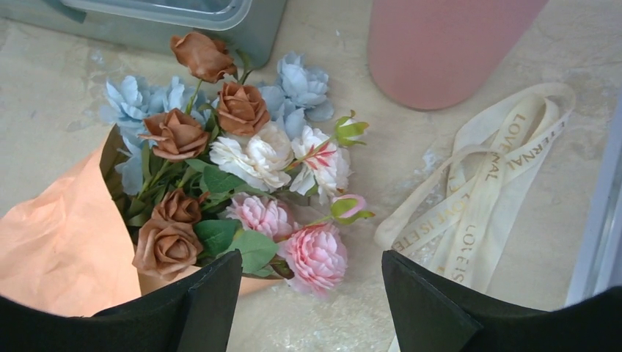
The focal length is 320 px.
1. Work out whether pixel 448,294 or the beige printed ribbon at 477,198 is the more distant one.
beige printed ribbon at 477,198
2. Work out whether pixel 516,74 or pixel 65,123 is the more distant one.
pixel 65,123
3. Work out whether pixel 531,52 or pixel 141,59 is the more distant one.
pixel 141,59
4. Estimate depth: the metal rail at 601,219. I need it in cm.
30.5
5. what is distance of pixel 477,147 to the camera
I need it in cm.
31.2
6. How far is pixel 477,147 away from the metal rail at 601,219, in cm?
13.8
7. I'm checking: pixel 194,118 further than 20 centimetres from the camera? Write 1 for yes and 0 for no.
1
